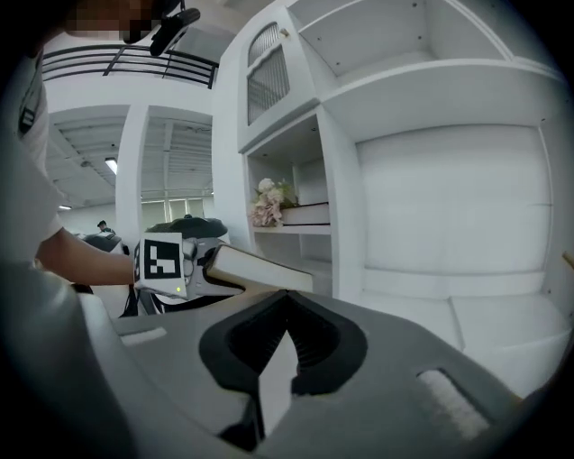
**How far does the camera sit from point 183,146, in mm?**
It's 1984 mm away.

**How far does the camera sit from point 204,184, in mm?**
It's 4596 mm away.

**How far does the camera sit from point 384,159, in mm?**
It's 324 mm away.

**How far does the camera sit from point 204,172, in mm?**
It's 3544 mm away.

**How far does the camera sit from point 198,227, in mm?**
It's 633 mm away.

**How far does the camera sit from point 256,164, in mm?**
It's 407 mm away.

